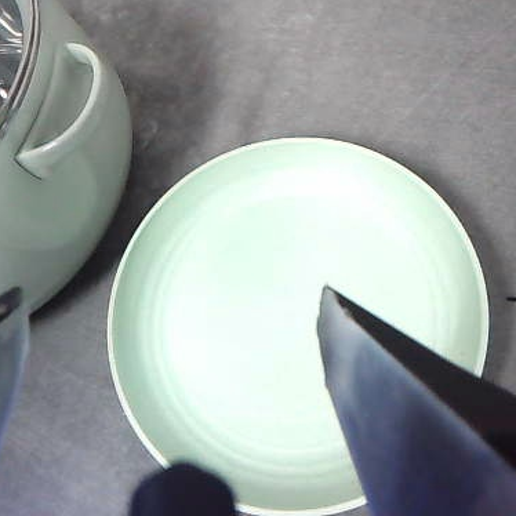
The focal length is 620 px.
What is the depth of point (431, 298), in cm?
32.3
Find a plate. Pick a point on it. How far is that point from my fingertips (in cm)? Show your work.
Where the fingertips would meet: pixel (173, 303), depth ~ 13.4 cm
Plate: pixel (228, 264), depth ~ 37.9 cm
Forward = object depth - fingertip depth = 37.9 - 13.4 = 24.5 cm
Right of the fingertips ~ 3.3 cm
Down from the fingertips ~ 2.4 cm
Straight-line distance = sqrt(forward**2 + right**2 + down**2) = sqrt(24.5**2 + 3.3**2 + 2.4**2) = 24.8 cm
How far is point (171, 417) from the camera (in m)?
0.346
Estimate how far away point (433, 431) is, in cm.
8.7
